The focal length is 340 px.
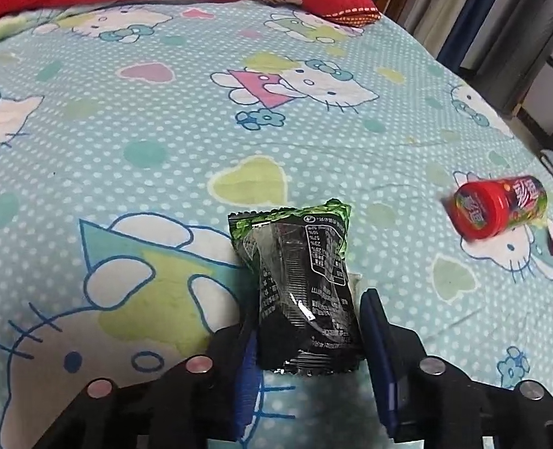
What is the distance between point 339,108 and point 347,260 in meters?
0.125

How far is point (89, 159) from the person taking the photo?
0.468ft

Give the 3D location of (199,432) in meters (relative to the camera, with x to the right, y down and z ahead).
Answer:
(-0.018, 0.045, 0.062)

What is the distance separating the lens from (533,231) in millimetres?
200

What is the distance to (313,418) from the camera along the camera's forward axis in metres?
0.098

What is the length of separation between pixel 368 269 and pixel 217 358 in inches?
3.25

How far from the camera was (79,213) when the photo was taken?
12.4 centimetres

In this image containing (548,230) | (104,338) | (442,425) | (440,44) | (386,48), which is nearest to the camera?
(442,425)

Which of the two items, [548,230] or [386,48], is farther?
[386,48]

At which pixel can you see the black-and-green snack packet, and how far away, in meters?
(299, 281), 0.113 meters

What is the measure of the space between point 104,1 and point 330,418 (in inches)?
14.82

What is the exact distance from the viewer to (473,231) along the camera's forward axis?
6.69 inches

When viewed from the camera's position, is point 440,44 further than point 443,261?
Yes

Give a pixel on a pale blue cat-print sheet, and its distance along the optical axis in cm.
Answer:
(106, 139), 15.2 cm

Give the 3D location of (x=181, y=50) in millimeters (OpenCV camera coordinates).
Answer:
(-75, -132, 225)

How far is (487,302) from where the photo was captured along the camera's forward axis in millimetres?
146

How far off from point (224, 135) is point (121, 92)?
0.248ft

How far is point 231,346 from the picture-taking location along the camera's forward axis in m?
0.090

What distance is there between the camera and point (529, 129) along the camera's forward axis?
1.911 metres
